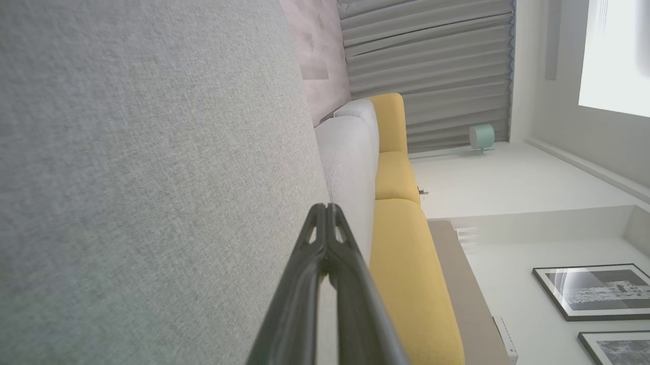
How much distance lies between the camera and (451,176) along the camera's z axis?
8.717 ft

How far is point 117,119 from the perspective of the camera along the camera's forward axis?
0.374ft

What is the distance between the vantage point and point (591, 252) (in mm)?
1582

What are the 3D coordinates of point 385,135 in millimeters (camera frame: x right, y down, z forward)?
(682, -649, 2767)

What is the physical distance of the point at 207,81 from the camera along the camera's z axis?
0.172 m

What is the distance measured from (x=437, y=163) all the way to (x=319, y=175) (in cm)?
306.9

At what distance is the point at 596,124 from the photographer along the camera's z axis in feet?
6.940

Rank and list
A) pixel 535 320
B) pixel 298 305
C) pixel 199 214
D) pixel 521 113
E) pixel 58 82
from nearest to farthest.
pixel 298 305 → pixel 58 82 → pixel 199 214 → pixel 535 320 → pixel 521 113

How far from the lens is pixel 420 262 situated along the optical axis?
3.607ft

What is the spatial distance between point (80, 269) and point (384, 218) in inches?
58.35

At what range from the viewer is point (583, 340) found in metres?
1.058

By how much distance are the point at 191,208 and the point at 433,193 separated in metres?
2.473

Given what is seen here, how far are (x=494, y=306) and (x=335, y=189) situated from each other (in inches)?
53.83

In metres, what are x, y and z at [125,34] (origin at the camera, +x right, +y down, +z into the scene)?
(-0.102, -0.081, 0.121)

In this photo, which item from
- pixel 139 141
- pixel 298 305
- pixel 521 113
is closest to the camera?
pixel 298 305

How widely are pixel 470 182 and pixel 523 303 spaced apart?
1312 millimetres

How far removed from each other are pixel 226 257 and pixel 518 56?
397.6 cm

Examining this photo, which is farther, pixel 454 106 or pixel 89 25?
pixel 454 106

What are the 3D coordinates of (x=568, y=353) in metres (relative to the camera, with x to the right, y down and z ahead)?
(1.120, 0.739, 1.056)

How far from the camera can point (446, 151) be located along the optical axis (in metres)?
3.465

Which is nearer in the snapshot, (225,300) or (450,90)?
(225,300)

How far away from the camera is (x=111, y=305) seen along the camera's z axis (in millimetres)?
106
